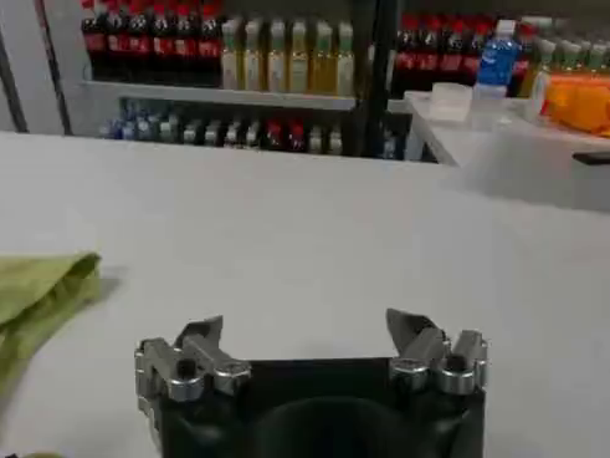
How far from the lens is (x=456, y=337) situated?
1.075 ft

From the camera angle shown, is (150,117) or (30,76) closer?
(150,117)

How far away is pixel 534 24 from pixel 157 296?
5.124ft

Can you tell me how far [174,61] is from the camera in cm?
129.9

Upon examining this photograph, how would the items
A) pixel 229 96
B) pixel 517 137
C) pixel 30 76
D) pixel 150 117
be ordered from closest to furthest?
pixel 517 137, pixel 229 96, pixel 150 117, pixel 30 76

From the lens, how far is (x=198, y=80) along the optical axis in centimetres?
133.2

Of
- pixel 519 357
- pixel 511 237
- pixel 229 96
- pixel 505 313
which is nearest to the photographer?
pixel 519 357

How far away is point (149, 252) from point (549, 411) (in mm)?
360

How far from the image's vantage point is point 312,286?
0.38 meters

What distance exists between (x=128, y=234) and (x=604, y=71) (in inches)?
59.05

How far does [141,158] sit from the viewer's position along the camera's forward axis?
61.8cm

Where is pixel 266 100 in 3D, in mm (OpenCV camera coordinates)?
(-123, -405, 1304)

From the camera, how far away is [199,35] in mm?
1263

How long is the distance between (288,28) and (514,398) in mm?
1252

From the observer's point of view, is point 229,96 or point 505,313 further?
point 229,96

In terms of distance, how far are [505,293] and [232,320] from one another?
0.25 metres

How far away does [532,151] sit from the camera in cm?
77.1

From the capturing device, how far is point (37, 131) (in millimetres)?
2006

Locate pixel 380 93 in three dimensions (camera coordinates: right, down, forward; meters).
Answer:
(0.220, -0.393, 1.211)

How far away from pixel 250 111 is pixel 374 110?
521 mm

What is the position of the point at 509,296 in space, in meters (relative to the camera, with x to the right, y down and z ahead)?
(0.189, 0.062, 0.380)

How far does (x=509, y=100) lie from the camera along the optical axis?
45.10 inches

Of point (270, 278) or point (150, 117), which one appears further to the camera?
point (150, 117)
